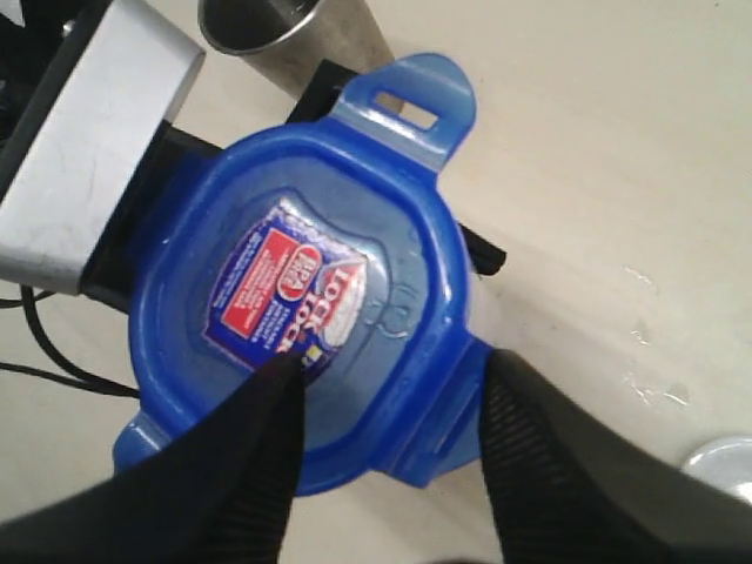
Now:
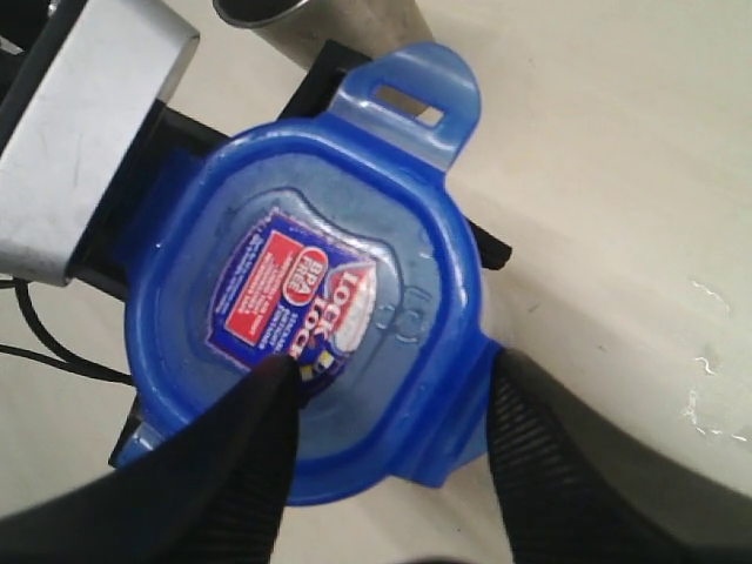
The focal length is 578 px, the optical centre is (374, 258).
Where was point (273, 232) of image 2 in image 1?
moved
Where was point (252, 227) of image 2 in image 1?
moved
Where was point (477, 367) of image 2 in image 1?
moved
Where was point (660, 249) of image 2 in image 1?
[599, 242]
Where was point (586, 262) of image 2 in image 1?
[538, 255]
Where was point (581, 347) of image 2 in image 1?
[537, 328]
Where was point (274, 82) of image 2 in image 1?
[243, 100]
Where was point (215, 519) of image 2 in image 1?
on the gripper
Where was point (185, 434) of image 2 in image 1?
on the gripper
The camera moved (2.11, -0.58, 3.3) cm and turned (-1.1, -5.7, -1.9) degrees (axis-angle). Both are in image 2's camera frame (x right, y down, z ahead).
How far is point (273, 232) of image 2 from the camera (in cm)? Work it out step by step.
Match in image 1: it moved, so can't triangulate
Depth ≈ 13.6 cm
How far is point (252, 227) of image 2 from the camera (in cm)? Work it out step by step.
Match in image 1: it moved, so can't triangulate
Depth ≈ 13.9 cm
